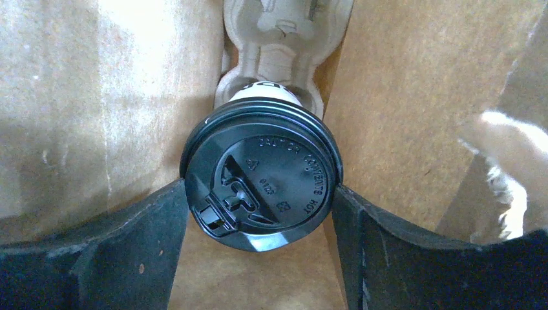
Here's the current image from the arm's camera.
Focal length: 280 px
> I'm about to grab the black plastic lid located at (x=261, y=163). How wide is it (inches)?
That'd be about 3.1 inches.
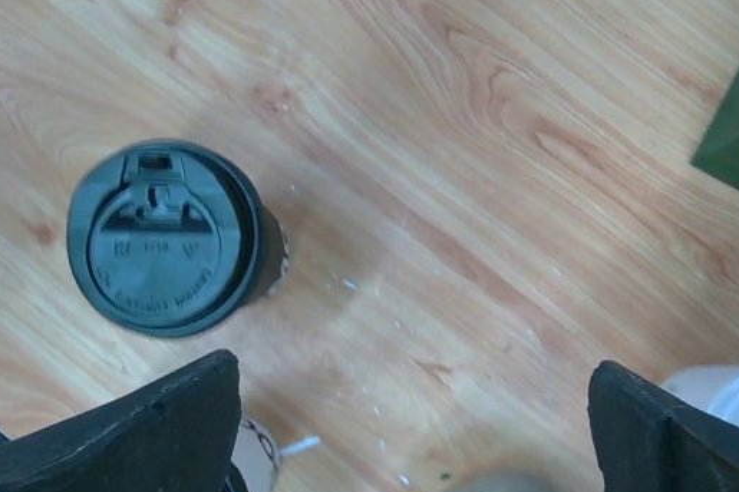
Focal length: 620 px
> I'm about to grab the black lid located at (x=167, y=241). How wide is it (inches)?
That'd be about 3.3 inches.
